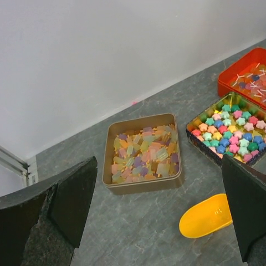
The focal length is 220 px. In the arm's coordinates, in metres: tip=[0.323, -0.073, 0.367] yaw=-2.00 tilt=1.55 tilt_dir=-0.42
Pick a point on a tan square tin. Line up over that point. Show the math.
Tan square tin: pixel (172, 145)
Going straight down, the gripper lands at: (204, 253)
Offset right in the picture ≈ -0.049 m
Offset up in the picture ≈ 0.247 m
Picture right, in the arm's axes = (cos(yaw), sin(yaw)) = (cos(-2.00), sin(-2.00)) = (-0.416, -0.909)
Picture up, in the arm's axes = (-sin(yaw), cos(yaw)) = (0.909, -0.416)
Move = offset right × picture right + offset up × picture up = -0.049 × (-0.416, -0.909) + 0.247 × (0.909, -0.416) = (0.245, -0.058) m
New position = tip + move = (0.323, -0.073) + (0.245, -0.058) = (0.568, -0.131) m
Length of the move = √(0.245² + (-0.058)²) = 0.252 m
Lined up to begin with (within 0.02 m)? 0.252 ≥ 0.02, so no
